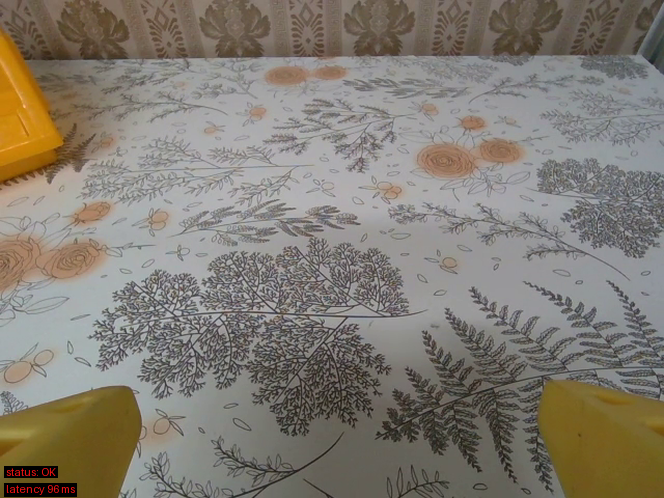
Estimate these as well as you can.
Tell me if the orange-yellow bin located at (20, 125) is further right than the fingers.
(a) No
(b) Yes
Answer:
a
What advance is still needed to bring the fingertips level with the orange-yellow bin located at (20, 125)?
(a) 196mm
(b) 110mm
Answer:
a
